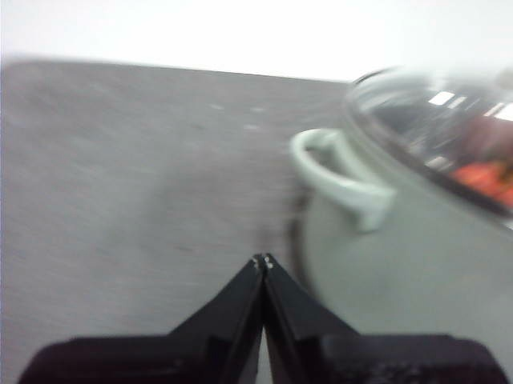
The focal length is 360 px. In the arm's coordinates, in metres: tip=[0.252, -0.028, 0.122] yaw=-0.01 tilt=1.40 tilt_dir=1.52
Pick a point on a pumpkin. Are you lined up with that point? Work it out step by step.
Pumpkin: pixel (485, 178)
Where the gripper would land if it went straight down: below the image
Offset right in the image ≈ 0.157 m
Offset up in the image ≈ 0.123 m
Image right, in the arm's axes = (cos(yaw), sin(yaw)) = (cos(-0.01), sin(-0.01)) = (1.000, -0.010)
Image up, in the arm's axes = (-sin(yaw), cos(yaw)) = (0.010, 1.000)
Move = offset right · image right + offset up · image up = 0.157 · (1.000, -0.010) + 0.123 · (0.010, 1.000) = (0.158, 0.121) m
New position = tip + move = (0.252, -0.028) + (0.158, 0.121) = (0.410, 0.093) m
Length of the move = √(0.158² + 0.121²) = 0.199 m
Lined up (within 0.02 m)? 0.199 ≥ 0.02, so no
